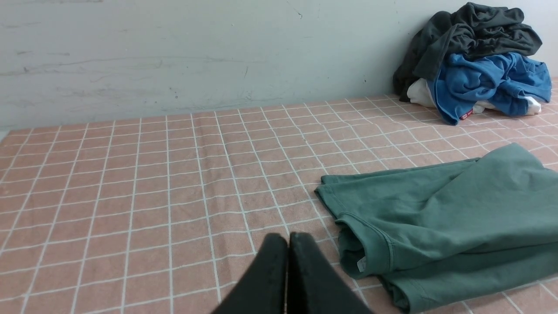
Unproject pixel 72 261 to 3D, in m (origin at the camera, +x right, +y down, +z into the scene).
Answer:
(-0.241, 0.115, 0.457)

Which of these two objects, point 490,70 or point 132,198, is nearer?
point 132,198

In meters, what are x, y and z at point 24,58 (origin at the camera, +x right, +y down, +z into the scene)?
(-0.458, -0.186, 0.704)

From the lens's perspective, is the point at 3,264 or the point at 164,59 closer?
the point at 3,264

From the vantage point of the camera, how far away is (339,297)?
8.0 cm

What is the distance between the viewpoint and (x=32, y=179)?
603 millimetres

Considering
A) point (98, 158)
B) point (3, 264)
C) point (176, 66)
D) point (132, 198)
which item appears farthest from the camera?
point (176, 66)

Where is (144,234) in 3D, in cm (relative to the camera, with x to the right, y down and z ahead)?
(-17.1, 9.1, 49.6)

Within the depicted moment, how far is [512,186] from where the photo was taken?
0.52 metres

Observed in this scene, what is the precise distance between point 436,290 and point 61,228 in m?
0.45

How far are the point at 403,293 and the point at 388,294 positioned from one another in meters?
0.03

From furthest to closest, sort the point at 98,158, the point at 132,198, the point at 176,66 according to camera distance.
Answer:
the point at 176,66 > the point at 98,158 > the point at 132,198

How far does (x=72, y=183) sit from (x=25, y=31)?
302 mm

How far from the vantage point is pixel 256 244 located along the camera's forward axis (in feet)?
1.57

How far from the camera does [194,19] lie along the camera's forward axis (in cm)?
73.5

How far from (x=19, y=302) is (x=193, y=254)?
0.595ft

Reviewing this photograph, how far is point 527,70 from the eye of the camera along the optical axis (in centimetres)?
78.8

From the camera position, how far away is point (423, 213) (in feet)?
1.57

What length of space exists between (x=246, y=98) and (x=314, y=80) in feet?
0.50

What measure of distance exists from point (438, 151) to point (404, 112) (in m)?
0.16

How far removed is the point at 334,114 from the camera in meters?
0.80

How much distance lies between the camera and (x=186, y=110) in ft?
2.70

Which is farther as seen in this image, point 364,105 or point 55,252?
point 364,105
